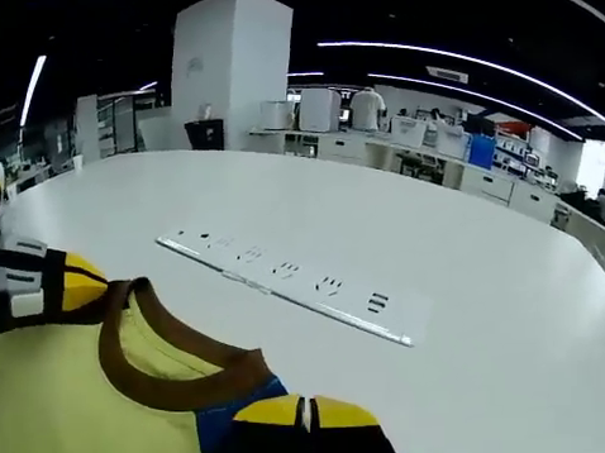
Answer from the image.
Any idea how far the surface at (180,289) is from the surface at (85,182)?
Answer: 82.3 cm.
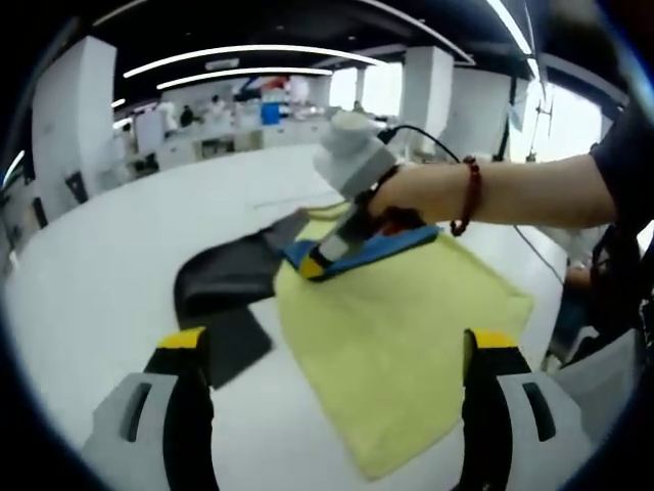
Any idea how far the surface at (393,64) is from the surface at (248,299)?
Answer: 628.4 cm.
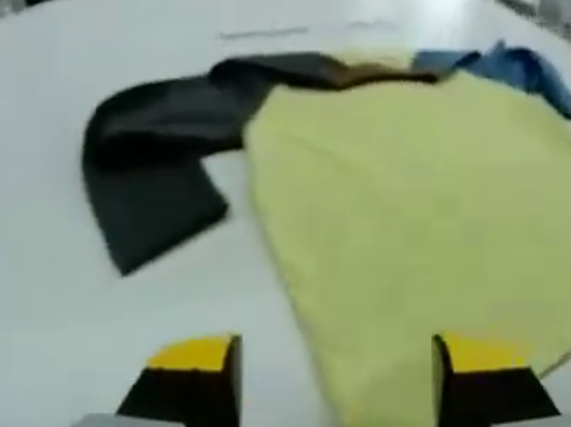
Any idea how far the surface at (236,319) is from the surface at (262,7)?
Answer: 56.0 cm.
